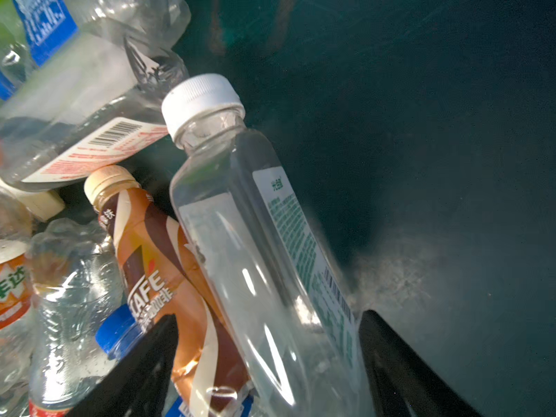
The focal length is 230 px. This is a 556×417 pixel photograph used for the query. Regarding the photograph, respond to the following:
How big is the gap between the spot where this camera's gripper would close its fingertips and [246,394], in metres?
0.04

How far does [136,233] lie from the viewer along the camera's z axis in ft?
0.46

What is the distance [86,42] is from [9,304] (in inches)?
6.32

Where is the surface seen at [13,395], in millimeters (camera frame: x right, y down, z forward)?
(-225, 148, 194)

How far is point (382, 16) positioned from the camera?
0.12 metres

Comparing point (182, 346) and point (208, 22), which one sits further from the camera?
point (208, 22)

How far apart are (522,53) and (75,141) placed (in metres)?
0.22

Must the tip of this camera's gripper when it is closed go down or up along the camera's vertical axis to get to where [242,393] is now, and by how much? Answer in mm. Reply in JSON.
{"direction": "down", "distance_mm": 37}

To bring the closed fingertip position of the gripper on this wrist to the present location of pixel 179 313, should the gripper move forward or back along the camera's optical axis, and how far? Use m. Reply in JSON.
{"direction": "forward", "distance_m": 0.024}

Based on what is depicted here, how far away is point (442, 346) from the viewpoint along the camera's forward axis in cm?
14.6

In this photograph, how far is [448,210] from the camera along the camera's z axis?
0.13 m

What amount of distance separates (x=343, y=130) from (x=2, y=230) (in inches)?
8.63

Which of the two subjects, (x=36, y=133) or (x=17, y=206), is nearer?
(x=36, y=133)

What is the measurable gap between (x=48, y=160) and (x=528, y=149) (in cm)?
25.1

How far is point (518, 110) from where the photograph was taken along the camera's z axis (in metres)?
0.12

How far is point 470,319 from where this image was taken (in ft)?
0.46

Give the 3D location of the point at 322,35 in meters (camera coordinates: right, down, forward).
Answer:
(0.025, -0.093, 0.129)

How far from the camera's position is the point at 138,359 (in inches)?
2.81

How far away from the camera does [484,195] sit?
12.6 centimetres

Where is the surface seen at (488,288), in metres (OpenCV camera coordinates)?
(0.109, 0.038, 0.134)

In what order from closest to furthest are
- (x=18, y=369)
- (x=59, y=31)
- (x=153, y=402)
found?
(x=153, y=402)
(x=59, y=31)
(x=18, y=369)

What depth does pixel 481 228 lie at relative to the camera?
129 millimetres

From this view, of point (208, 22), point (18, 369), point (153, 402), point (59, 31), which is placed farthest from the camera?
point (18, 369)

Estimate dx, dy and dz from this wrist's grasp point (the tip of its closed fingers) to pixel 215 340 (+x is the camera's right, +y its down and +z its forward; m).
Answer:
(-0.023, 0.017, 0.020)

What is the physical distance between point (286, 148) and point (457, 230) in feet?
0.33

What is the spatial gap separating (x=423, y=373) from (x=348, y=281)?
3.31 inches
